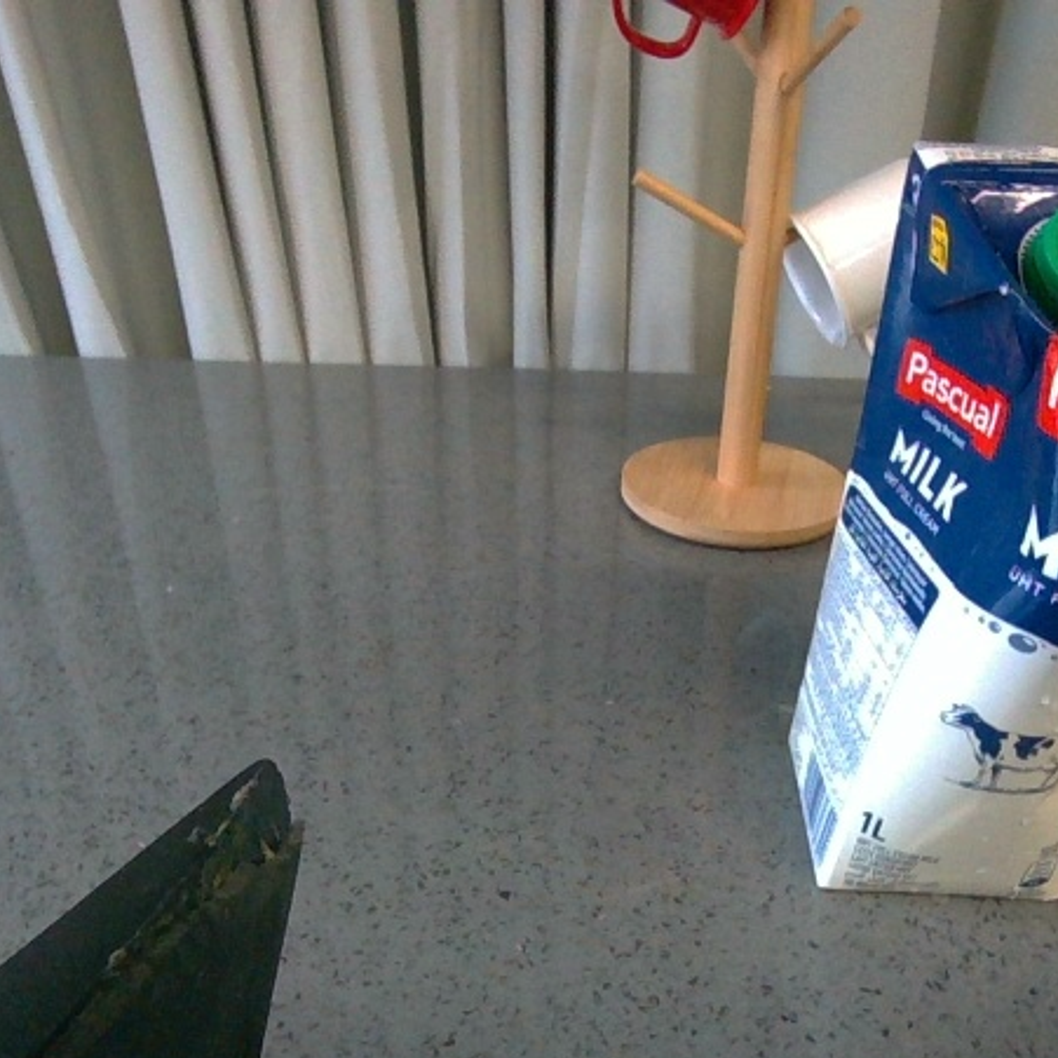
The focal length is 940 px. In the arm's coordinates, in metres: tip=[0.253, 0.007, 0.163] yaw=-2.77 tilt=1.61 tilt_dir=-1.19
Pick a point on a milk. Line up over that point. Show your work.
Milk: at (1007, 514)
Spot straight below the gripper: below the picture
Error right in the picture ~ 0.087 m
Error up in the picture ~ 0.112 m
Picture right, in the arm's axes = (cos(yaw), sin(yaw)) = (cos(-2.77), sin(-2.77)) = (-0.932, -0.363)
Picture up, in the arm's axes = (-sin(yaw), cos(yaw)) = (0.363, -0.932)
Move = error right * picture right + error up * picture up = 0.087 * (-0.932, -0.363) + 0.112 * (0.363, -0.932) = (-0.040, -0.136) m
Goal = tip + move = (0.253, 0.007) + (-0.040, -0.136) = (0.213, -0.129) m
Length of the move = sqrt((-0.040)**2 + (-0.136)**2) = 0.142 m
Already lined up (within 0.02 m)? 0.142 >= 0.02, so no
